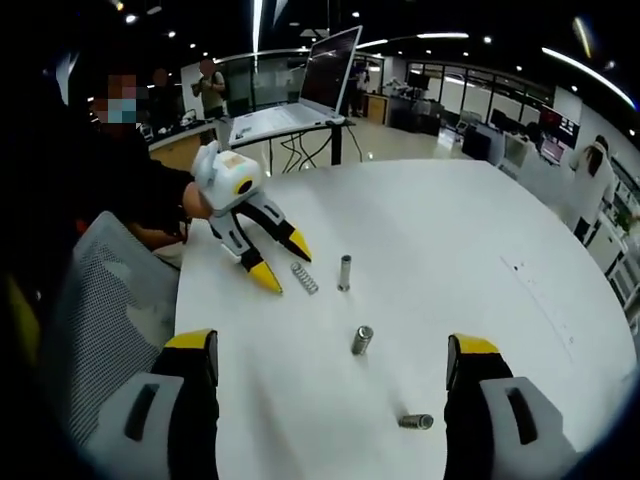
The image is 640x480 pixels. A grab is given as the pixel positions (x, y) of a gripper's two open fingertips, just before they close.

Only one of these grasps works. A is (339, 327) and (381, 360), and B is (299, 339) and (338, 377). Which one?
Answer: A

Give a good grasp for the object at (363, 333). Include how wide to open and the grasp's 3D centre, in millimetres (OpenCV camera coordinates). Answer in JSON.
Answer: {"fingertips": [[344, 337], [377, 349]], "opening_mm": 36, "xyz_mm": [34, 101, 199]}

